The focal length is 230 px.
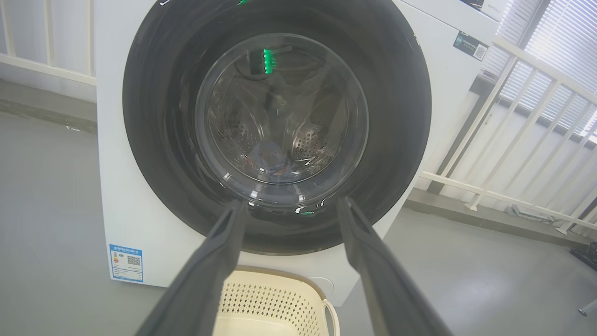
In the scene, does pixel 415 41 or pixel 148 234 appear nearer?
pixel 415 41

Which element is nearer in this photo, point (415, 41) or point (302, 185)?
point (415, 41)

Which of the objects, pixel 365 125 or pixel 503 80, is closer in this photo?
pixel 365 125

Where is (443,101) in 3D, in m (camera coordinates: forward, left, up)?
(0.390, -0.254, 0.109)

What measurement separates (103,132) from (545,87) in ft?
6.519

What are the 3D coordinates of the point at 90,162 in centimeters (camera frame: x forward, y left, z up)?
(82.2, 79.4, 0.4)

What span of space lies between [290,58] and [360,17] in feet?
0.369

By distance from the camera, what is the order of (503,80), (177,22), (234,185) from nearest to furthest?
(177,22) → (234,185) → (503,80)

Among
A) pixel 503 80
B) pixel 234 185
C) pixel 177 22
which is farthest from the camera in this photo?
pixel 503 80

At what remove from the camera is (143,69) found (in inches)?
11.61

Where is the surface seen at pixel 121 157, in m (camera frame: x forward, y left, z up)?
(0.369, 0.298, 0.011)

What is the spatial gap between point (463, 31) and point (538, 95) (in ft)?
4.773

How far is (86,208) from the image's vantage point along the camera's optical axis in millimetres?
646

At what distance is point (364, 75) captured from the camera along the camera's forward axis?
1.106 ft

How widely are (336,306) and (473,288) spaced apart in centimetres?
64.1

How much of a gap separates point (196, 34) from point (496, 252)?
162.3 cm

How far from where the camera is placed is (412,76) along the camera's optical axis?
0.325 meters

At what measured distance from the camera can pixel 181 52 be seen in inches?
11.93

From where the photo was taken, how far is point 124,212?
1.355ft

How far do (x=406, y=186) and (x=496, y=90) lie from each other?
1.321 metres

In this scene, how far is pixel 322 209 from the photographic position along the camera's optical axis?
0.423 metres

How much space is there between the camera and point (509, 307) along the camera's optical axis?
2.628ft

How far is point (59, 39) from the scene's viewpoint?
80.8 cm
